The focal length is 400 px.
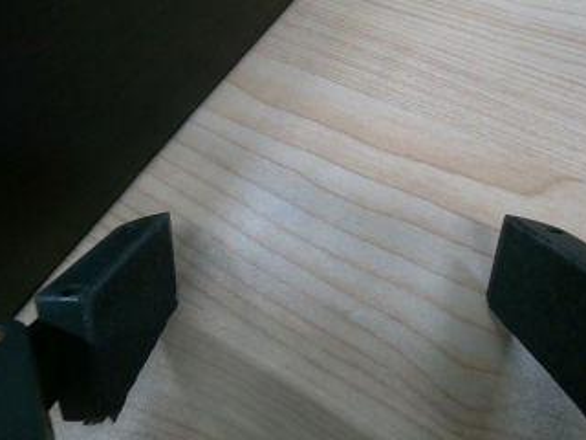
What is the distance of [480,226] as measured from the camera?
111 mm

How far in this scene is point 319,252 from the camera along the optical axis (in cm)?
10.8

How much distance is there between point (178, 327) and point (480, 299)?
0.077 m

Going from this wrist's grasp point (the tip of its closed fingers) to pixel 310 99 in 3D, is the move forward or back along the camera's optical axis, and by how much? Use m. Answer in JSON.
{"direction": "forward", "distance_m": 0.021}

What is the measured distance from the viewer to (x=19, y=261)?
0.092 metres

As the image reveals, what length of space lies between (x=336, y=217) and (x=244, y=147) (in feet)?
0.121

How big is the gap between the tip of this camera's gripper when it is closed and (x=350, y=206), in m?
0.015

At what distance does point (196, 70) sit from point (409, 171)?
7.1 cm

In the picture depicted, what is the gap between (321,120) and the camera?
0.424ft

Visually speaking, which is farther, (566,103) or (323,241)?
(566,103)

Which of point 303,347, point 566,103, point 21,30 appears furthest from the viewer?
point 566,103

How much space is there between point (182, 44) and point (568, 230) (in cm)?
11.9

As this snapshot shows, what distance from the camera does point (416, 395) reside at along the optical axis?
0.091 m

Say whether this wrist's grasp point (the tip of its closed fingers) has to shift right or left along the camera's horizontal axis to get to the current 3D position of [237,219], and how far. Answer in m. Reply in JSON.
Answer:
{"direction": "left", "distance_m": 0.024}

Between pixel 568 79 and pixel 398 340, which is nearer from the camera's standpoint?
pixel 398 340

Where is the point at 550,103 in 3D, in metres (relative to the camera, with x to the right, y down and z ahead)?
(0.086, -0.039, 0.132)

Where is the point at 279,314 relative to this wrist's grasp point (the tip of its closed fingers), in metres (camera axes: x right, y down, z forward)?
(-0.012, 0.015, -0.012)

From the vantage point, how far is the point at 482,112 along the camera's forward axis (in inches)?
5.12

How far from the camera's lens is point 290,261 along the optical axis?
107mm

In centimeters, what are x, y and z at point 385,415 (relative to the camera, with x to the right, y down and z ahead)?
(2.1, 4.4, 8.9)

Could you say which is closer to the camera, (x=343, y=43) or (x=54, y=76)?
(x=54, y=76)

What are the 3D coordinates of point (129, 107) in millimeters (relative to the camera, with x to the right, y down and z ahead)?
(-42, -29, 102)

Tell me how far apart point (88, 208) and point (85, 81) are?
3.4cm

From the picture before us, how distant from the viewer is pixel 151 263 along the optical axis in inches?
3.15

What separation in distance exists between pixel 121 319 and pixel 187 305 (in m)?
0.034

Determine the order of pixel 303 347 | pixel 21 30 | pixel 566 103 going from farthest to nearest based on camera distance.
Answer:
pixel 566 103 → pixel 303 347 → pixel 21 30

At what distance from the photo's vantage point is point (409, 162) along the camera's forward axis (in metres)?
0.121
